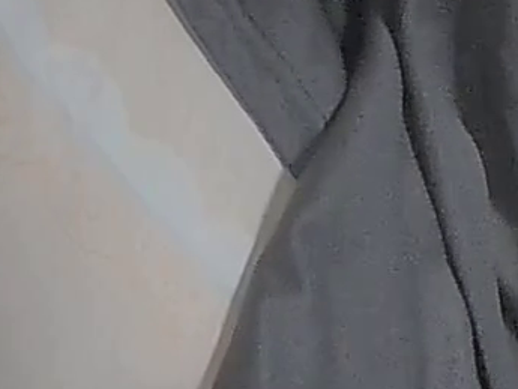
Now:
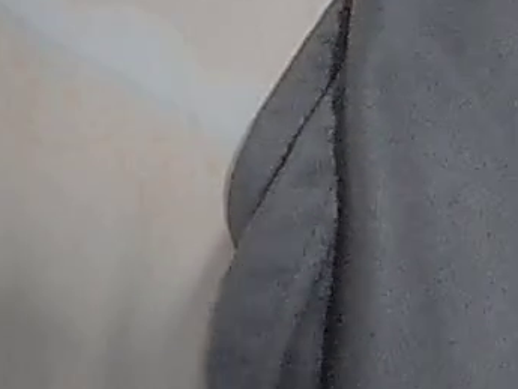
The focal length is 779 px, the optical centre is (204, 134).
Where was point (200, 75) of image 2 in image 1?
out of view
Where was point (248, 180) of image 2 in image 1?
out of view
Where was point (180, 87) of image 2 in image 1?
out of view
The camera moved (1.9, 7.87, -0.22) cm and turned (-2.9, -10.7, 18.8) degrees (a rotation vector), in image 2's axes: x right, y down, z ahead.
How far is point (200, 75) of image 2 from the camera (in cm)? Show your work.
Same point in image 1: out of view, so can't triangulate
Depth by eye ≈ 14.8 cm
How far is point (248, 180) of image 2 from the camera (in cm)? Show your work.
Same point in image 1: out of view, so can't triangulate
Depth by eye ≈ 14.4 cm
